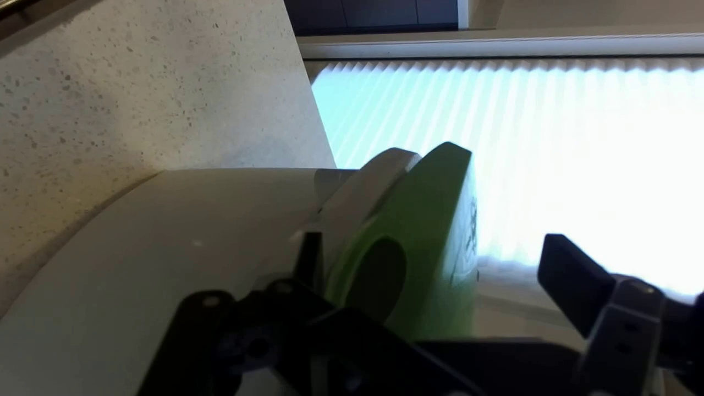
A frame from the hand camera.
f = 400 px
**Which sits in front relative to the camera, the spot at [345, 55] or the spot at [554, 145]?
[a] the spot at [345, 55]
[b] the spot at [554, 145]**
[b] the spot at [554, 145]

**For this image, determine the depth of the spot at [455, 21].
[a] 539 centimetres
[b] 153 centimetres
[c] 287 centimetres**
[b] 153 centimetres

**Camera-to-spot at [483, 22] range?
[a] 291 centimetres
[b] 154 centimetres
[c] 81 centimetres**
[b] 154 centimetres

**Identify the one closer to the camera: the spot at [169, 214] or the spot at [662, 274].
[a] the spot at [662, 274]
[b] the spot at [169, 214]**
[b] the spot at [169, 214]

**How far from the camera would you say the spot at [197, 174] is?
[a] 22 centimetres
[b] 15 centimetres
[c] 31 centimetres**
[c] 31 centimetres

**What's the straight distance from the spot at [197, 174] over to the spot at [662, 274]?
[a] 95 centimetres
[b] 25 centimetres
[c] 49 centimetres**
[a] 95 centimetres

